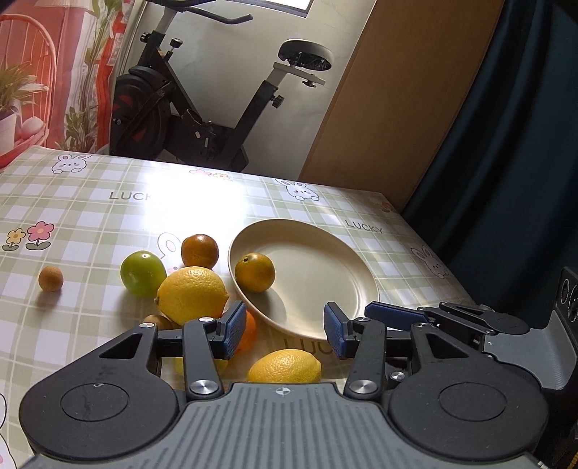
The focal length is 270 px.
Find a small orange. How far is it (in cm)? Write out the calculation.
Position in the image: (199, 249)
Endpoints: (181, 249), (218, 252)
Apparent span = √((218 − 181)² + (252 − 249)²) = 37 px
Physical span ≈ 4.1 cm
Depth = focal length × physical span ÷ apparent span = 270 × 4.1 ÷ 37 = 29.9 cm
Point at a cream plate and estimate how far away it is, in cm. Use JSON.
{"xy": [318, 269], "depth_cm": 36.2}
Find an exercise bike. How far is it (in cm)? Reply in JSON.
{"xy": [145, 126], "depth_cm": 101.7}
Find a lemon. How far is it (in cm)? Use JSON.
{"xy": [292, 365], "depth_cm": 19.0}
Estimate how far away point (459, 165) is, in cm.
56.7
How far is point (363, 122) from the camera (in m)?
0.61
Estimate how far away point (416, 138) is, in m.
0.60
